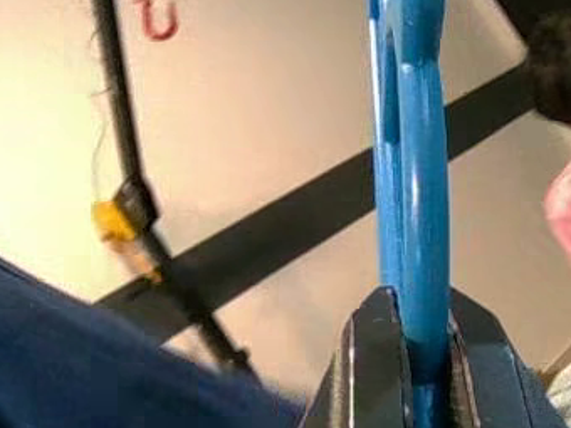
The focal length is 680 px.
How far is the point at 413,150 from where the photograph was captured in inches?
3.26

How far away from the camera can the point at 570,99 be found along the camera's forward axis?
1001 millimetres

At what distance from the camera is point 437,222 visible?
0.270 feet

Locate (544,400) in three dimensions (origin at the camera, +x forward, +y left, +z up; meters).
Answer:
(0.074, -0.029, -0.021)

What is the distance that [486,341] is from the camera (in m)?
0.082

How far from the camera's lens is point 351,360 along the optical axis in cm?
7.9

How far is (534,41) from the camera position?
1026 millimetres

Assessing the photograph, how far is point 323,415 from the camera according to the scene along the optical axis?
0.075 meters

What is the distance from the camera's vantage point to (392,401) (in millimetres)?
73

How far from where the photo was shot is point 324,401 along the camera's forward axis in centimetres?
7.6
